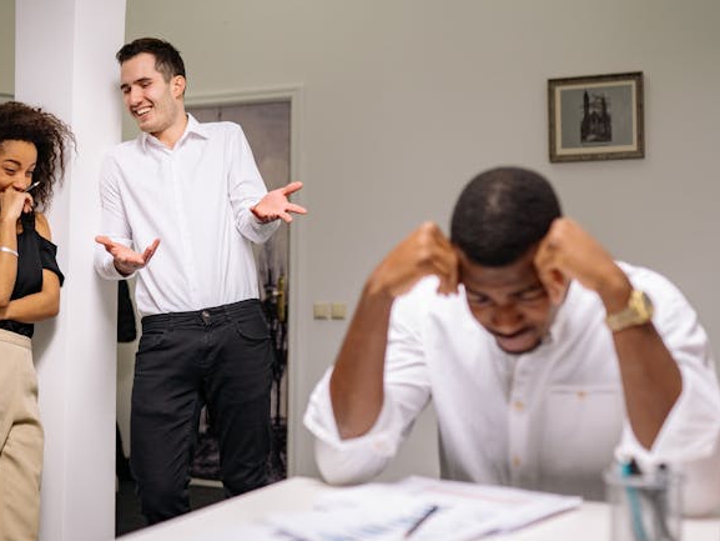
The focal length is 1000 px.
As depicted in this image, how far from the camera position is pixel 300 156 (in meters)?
5.16

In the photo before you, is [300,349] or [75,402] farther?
[300,349]

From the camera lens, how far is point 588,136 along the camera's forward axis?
4.51 m

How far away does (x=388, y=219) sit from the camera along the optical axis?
4944 millimetres

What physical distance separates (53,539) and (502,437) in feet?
5.88

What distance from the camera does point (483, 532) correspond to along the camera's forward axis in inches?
51.0

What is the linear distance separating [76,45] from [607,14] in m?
2.49

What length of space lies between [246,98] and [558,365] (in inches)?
151

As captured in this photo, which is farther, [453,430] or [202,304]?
[202,304]

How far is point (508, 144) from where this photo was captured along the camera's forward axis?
15.4ft

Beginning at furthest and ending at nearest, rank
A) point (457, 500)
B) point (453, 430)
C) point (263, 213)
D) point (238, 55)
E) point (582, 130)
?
1. point (238, 55)
2. point (582, 130)
3. point (263, 213)
4. point (453, 430)
5. point (457, 500)

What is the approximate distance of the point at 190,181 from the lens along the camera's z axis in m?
3.21

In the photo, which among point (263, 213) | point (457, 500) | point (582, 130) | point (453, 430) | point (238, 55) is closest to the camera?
point (457, 500)

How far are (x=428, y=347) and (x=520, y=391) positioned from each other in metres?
0.20

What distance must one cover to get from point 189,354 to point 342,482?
150 centimetres

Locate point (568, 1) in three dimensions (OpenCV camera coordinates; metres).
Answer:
(0.95, -1.23, 4.59)

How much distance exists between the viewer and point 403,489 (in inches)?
61.1

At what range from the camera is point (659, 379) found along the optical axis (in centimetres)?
152

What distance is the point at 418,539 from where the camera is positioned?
1.26 metres

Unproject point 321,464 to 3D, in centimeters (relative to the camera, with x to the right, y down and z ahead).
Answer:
(-6, 32, 163)

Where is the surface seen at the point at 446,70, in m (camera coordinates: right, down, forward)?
(0.41, -0.96, 4.84)

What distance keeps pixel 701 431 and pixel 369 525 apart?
51 centimetres

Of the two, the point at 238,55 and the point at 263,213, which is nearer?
the point at 263,213
